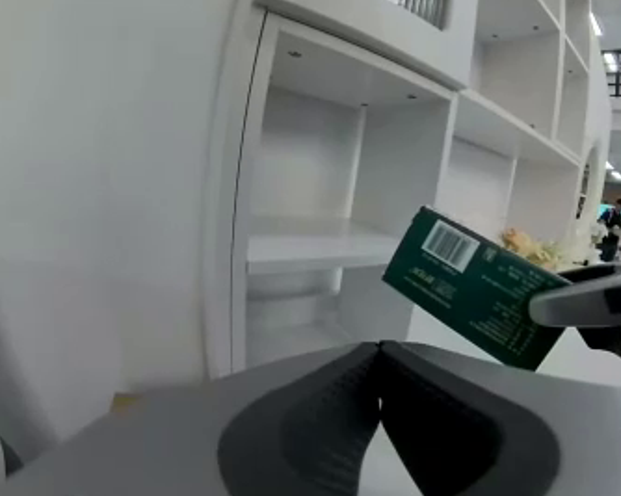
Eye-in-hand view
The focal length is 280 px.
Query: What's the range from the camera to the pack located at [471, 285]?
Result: 207 mm
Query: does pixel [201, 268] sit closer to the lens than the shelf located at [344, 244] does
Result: no
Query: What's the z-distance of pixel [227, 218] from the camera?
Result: 274 mm
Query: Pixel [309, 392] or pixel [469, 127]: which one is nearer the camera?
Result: pixel [309, 392]
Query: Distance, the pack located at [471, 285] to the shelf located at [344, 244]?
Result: 210 mm
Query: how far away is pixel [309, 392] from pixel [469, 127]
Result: 652 mm
